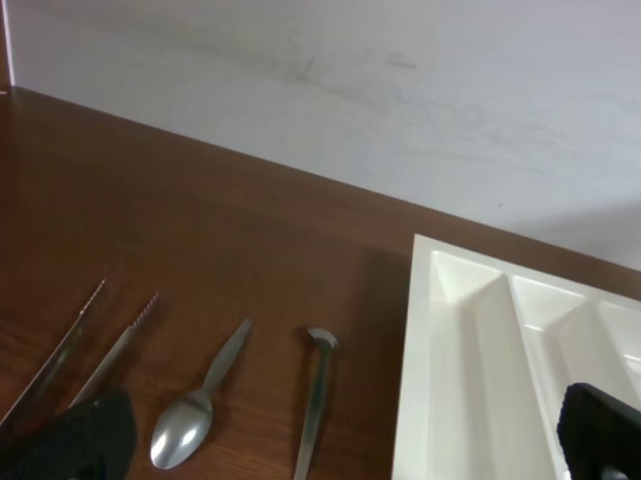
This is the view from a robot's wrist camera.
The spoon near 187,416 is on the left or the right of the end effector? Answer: left
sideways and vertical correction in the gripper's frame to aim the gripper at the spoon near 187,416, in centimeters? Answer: left by 9.4 and down by 12.7
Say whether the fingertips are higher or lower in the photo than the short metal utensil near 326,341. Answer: lower
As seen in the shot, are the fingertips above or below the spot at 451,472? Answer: above
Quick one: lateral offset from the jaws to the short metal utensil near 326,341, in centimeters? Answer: left by 1.9
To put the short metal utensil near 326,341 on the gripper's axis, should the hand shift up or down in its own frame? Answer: down
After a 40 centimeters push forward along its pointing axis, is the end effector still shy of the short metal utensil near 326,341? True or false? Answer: false
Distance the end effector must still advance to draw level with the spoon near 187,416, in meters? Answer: 0.119
